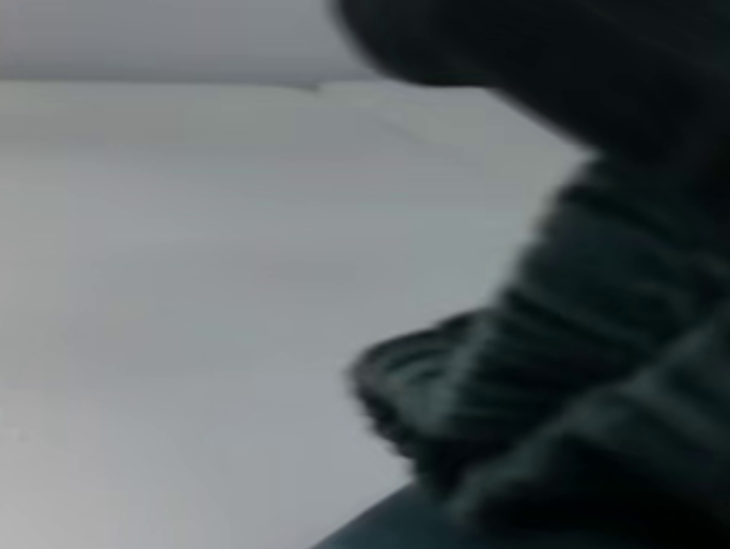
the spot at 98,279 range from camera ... 52 centimetres
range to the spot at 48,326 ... 48 centimetres
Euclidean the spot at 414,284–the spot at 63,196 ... 16 centimetres
